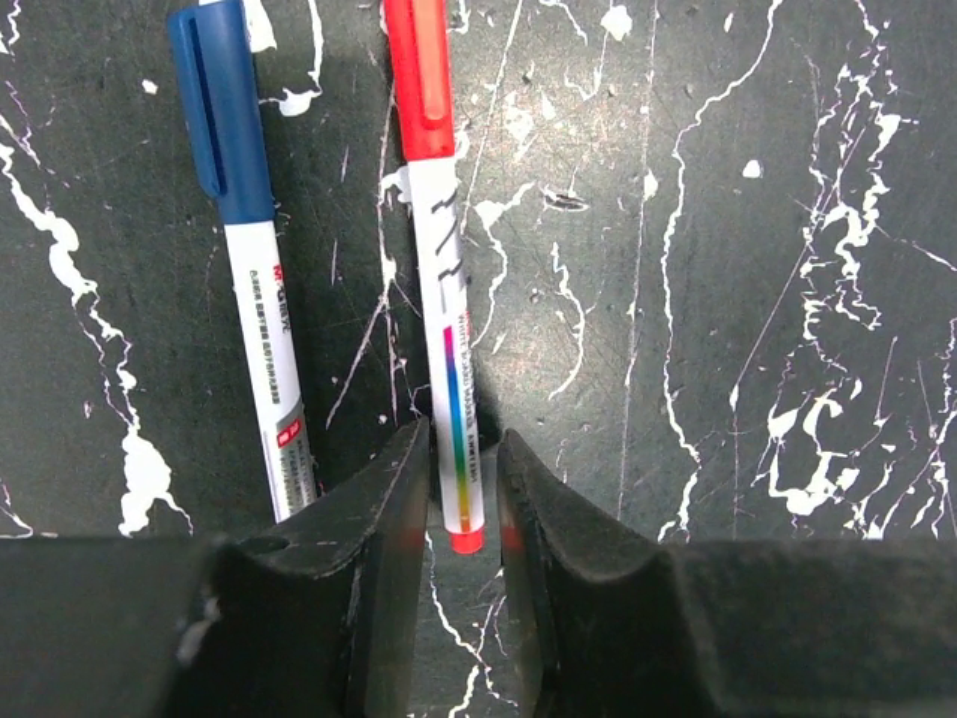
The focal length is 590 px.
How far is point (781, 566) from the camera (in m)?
0.03
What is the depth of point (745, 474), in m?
0.17
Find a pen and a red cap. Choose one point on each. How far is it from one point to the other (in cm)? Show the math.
Pen: pixel (207, 33), depth ≈ 10.7 cm
Red cap: pixel (420, 53), depth ≈ 11.4 cm
Offset in the image plane ≈ 3.9 cm
Depth offset = 11.4 - 10.7 = 0.7 cm
Straight-line distance = √(offset in the image plane² + depth offset²) = √(3.9² + 0.7²) = 4.0 cm
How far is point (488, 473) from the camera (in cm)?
16.0
